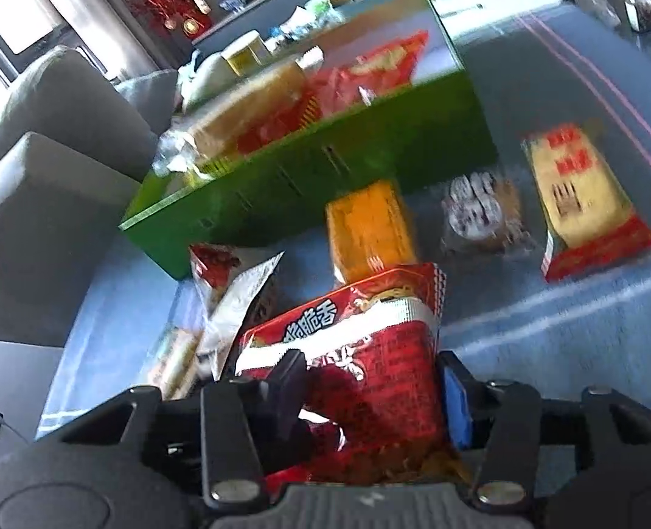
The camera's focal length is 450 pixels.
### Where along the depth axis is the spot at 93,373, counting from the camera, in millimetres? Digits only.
336

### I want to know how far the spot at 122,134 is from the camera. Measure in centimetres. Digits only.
55.3

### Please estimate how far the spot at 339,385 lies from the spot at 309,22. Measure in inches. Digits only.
38.8

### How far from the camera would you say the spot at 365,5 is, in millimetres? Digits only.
780

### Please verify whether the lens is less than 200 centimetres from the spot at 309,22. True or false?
True

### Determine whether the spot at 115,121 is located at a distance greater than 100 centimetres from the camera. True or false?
False

